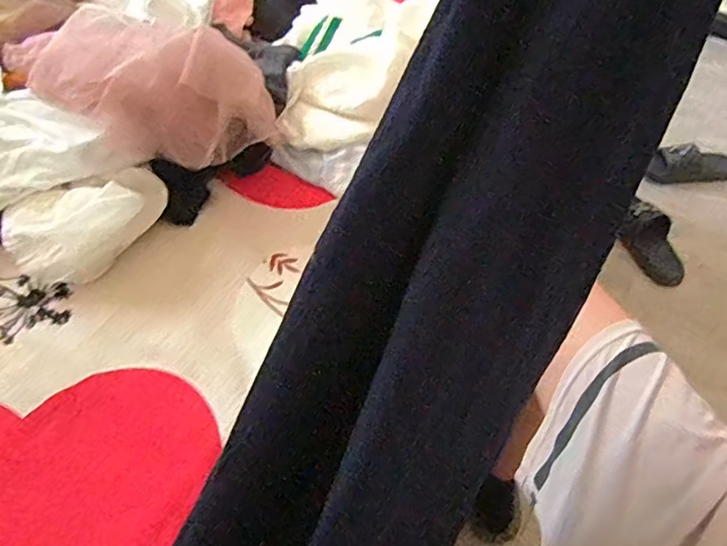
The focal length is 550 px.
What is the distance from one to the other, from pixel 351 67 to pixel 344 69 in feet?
0.039

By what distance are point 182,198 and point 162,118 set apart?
0.338 feet

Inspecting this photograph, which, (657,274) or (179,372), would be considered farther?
(657,274)

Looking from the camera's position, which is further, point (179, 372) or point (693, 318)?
point (693, 318)

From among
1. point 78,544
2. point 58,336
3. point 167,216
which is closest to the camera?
point 78,544

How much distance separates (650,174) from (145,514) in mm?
1444

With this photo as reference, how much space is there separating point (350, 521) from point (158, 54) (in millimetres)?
543

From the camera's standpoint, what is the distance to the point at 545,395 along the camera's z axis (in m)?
0.619

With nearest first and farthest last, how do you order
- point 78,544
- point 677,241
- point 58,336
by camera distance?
point 78,544
point 58,336
point 677,241

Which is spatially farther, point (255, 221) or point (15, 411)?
point (255, 221)

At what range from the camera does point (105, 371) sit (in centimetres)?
58.7

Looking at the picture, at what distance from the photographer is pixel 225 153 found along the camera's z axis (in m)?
0.684

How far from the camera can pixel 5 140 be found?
67.5cm

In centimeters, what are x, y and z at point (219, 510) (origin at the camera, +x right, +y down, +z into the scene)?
(-10.7, 17.7, 42.2)

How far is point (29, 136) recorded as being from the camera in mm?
668

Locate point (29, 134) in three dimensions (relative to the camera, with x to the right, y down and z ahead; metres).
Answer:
(-0.390, -0.162, 0.668)

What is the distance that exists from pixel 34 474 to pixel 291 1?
3.007 feet

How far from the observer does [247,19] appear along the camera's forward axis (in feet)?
3.125

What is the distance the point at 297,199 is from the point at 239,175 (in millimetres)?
88

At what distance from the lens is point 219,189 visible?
0.754m

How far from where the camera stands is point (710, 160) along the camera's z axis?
4.872 feet

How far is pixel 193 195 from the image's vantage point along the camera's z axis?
731 mm

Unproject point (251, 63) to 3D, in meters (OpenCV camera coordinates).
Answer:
(-0.141, -0.266, 0.708)
